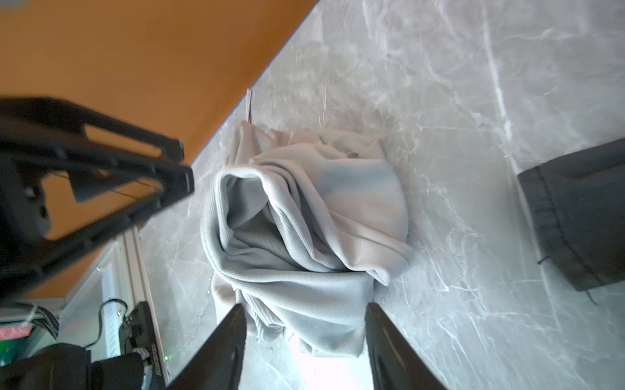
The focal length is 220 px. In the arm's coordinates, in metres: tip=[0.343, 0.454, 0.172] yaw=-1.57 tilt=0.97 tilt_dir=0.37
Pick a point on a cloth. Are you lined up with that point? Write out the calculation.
Cloth: at (326, 236)
Spot straight below the gripper: (359, 303)
Error right in the picture ≈ -0.010 m
Error up in the picture ≈ 0.042 m
Picture right, in the arm's axes = (cos(yaw), sin(yaw)) = (cos(-1.57), sin(-1.57)) = (0.001, -1.000)
Picture up, in the arm's axes = (-sin(yaw), cos(yaw)) = (1.000, 0.001)
Move = error right × picture right + error up × picture up = -0.010 × (0.001, -1.000) + 0.042 × (1.000, 0.001) = (0.042, 0.010) m
Target = tip + move = (0.343, 0.454) + (0.042, 0.010) = (0.385, 0.464) m
Distance to move = √(0.042² + 0.010²) = 0.043 m
Lined up (within 0.02 m)? 0.043 ≥ 0.02, so no
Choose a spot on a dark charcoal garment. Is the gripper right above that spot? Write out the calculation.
Dark charcoal garment: at (561, 184)
Spot straight below the gripper: (359, 303)
Error right in the picture ≈ 0.151 m
Error up in the picture ≈ 0.074 m
Picture right, in the arm's axes = (cos(yaw), sin(yaw)) = (cos(-1.57), sin(-1.57)) = (0.001, -1.000)
Picture up, in the arm's axes = (-sin(yaw), cos(yaw)) = (1.000, 0.001)
Move = error right × picture right + error up × picture up = 0.151 × (0.001, -1.000) + 0.074 × (1.000, 0.001) = (0.074, -0.151) m
Target = tip + move = (0.343, 0.454) + (0.074, -0.151) = (0.417, 0.303) m
Distance to move = √(0.074² + (-0.151)²) = 0.168 m
Lined up (within 0.02 m)? 0.168 ≥ 0.02, so no
